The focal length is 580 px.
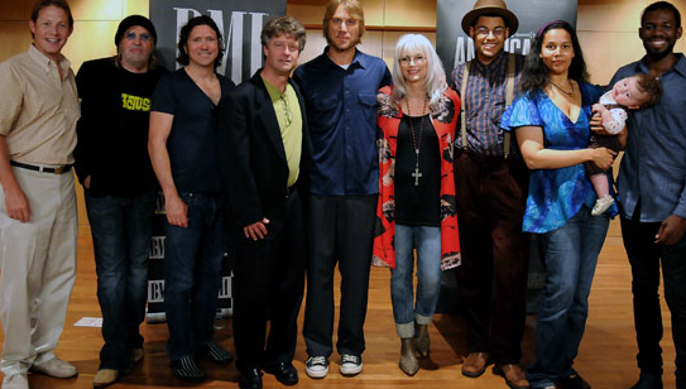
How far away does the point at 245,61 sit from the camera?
381 centimetres

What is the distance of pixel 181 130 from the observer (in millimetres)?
2895

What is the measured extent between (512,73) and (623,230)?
97 cm

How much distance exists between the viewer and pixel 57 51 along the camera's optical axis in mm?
2824

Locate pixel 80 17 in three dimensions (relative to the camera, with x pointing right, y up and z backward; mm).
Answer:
(-3104, 2098, -6899)

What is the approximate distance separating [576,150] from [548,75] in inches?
15.9

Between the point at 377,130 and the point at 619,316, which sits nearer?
the point at 377,130

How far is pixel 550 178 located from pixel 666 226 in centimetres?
54

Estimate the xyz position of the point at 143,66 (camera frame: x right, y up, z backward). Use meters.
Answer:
(-1.05, 0.67, -3.07)

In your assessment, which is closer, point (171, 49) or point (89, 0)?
point (171, 49)

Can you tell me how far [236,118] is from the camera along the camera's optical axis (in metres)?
2.69

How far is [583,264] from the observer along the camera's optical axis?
272 cm

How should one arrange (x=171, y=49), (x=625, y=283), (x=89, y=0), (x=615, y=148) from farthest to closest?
(x=89, y=0), (x=625, y=283), (x=171, y=49), (x=615, y=148)

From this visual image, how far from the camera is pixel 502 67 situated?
3.09 metres

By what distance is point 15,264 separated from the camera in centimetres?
276

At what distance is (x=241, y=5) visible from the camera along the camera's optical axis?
375 centimetres

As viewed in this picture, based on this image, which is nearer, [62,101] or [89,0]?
[62,101]

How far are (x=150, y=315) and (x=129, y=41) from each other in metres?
1.89

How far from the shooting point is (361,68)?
3.00m

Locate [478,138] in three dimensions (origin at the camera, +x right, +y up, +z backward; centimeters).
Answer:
(71, 30, -304)

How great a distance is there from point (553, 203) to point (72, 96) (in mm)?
2402

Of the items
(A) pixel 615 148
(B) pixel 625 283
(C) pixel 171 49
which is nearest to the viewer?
(A) pixel 615 148

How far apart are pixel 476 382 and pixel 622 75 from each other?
1.71 metres
